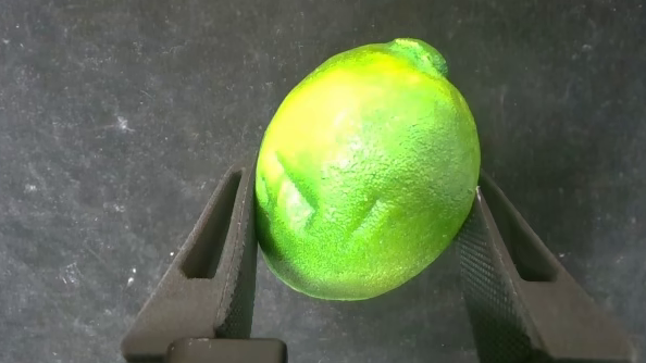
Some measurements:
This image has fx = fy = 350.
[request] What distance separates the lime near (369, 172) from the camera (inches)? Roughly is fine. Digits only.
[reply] 3
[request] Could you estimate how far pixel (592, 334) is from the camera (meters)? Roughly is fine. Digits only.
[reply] 0.07
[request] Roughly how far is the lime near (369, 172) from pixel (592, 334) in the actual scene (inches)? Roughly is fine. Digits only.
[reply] 2
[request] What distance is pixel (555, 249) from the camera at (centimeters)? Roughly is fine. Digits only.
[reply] 14
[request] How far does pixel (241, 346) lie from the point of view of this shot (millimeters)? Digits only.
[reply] 68
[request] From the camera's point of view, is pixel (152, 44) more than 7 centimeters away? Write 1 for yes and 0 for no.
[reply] 1
